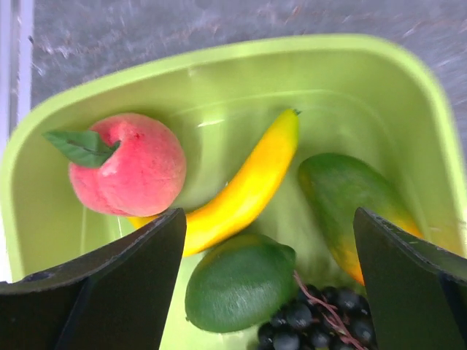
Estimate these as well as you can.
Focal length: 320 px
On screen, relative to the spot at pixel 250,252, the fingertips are higher.
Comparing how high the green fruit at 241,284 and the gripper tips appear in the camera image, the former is lower.
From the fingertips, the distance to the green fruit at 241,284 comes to 8.1 centimetres.
